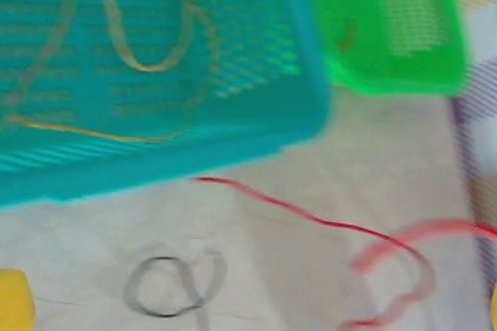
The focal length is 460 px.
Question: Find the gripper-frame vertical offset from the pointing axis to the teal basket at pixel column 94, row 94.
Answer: Down 0.052 metres.

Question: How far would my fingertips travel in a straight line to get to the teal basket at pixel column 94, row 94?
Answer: Roughly 0.261 metres.

